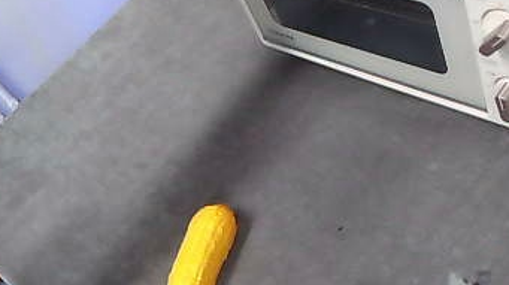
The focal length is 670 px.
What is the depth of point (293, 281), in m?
0.62
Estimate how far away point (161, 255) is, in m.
0.71
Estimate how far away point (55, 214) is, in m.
0.81
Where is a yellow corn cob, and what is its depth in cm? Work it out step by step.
Position in the image: (211, 232)
Edge pixels: (174, 260), (216, 276)
Span in the image = sqrt((216 - 174)^2 + (276 - 260)^2) = 45 px
Actual span ≈ 4.3 cm
Distance = focal length * actual span / span in the image = 670 * 4.3 / 45 = 64.0 cm
